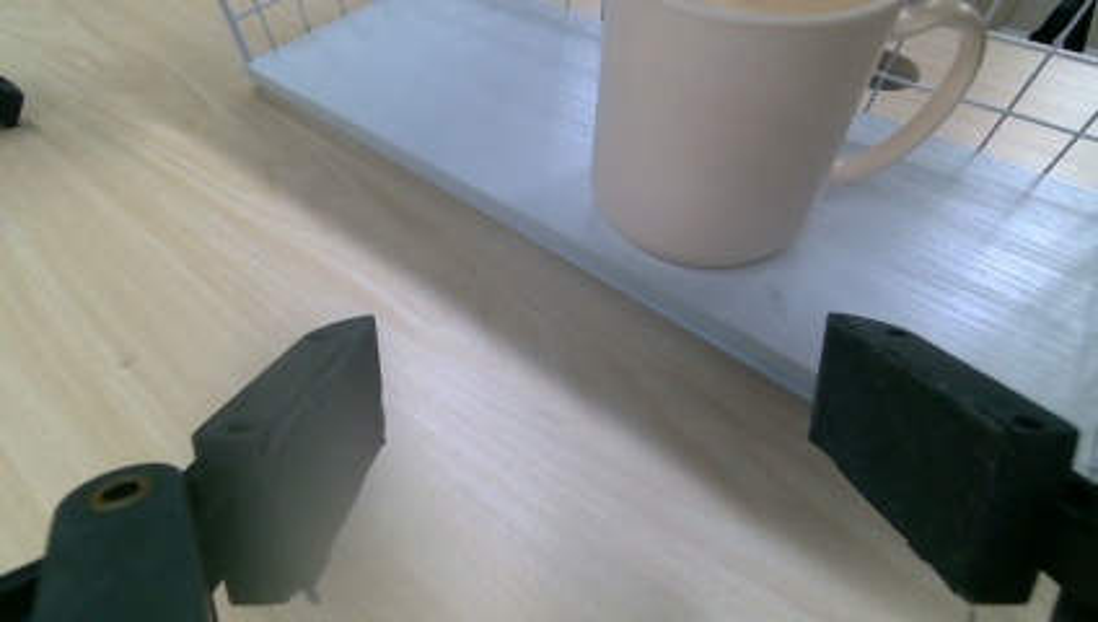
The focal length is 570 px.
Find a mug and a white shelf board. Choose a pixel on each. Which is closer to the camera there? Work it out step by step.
Mug: pixel (723, 128), depth ≈ 15.9 cm
White shelf board: pixel (428, 89), depth ≈ 28.5 cm
Depths: 15.9 < 28.5
Closer: mug
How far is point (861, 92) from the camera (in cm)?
16.0
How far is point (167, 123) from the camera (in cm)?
29.9
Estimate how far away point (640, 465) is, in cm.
17.7
